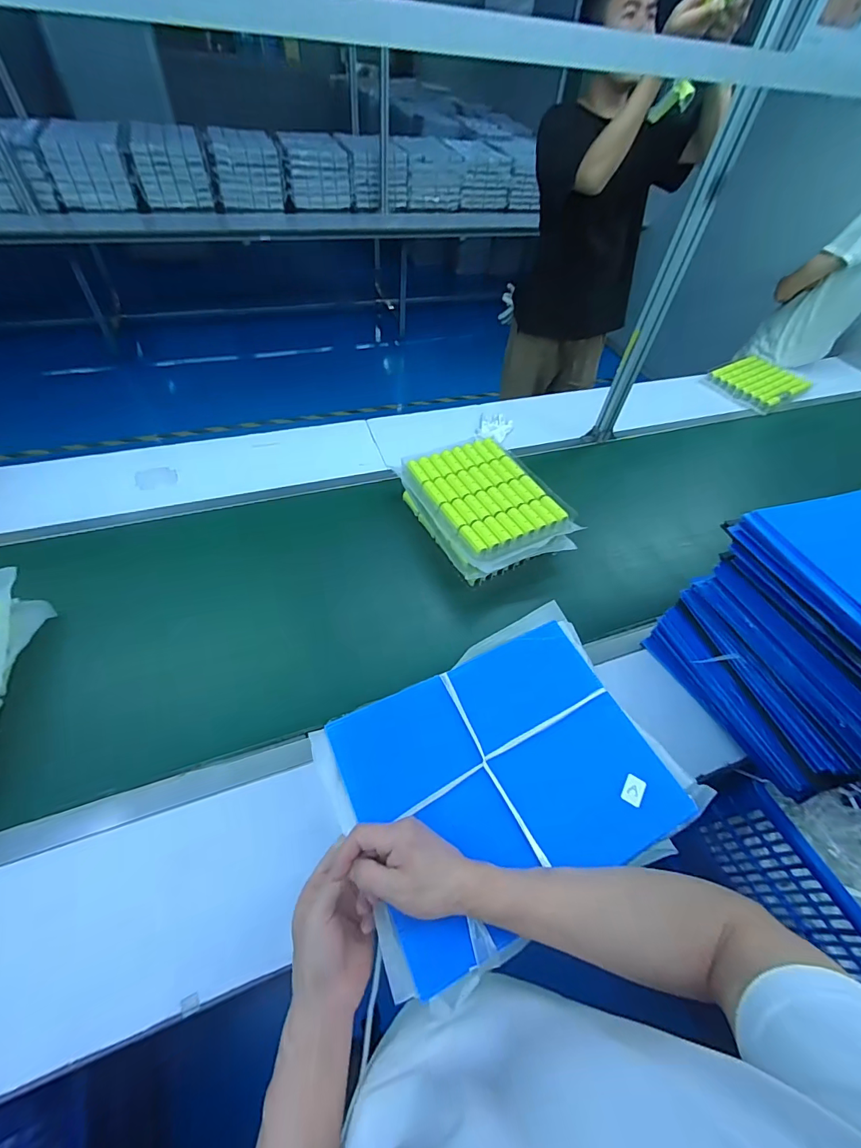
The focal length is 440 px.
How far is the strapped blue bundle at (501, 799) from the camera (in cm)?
52.0
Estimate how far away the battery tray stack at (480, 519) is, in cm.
106.2
